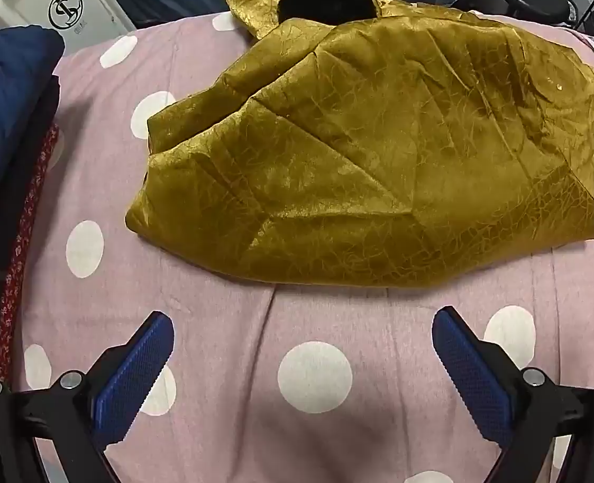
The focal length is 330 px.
Of the point at (476, 442) and the point at (82, 184), the one sitting further away is the point at (82, 184).
Going straight from the point at (507, 2) to the point at (457, 26) covers 36 inches.
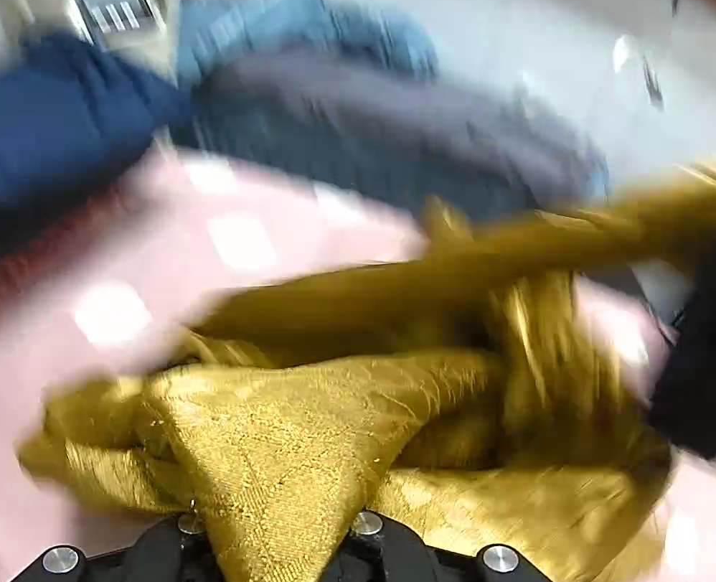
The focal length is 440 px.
Of the point at (303, 79) and the point at (201, 544), the one sitting further away is the point at (303, 79).
Going straight from the point at (201, 544) to the point at (214, 115) covers 61 inches.
